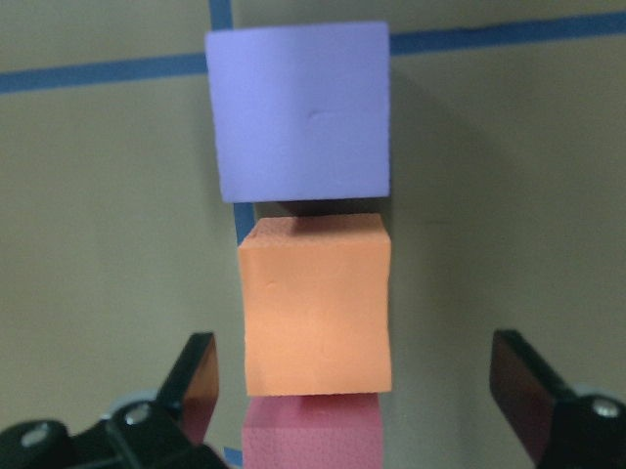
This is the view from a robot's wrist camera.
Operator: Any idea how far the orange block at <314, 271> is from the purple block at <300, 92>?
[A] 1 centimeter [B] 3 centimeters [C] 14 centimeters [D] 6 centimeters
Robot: D
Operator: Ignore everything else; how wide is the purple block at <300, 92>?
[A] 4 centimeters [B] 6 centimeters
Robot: B
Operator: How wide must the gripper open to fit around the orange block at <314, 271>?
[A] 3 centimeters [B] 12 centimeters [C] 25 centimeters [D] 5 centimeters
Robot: D
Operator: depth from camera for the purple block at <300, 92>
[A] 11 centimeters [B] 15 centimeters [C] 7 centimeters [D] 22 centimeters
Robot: B
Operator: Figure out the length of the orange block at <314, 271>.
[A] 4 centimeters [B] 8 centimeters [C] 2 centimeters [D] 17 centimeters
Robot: B
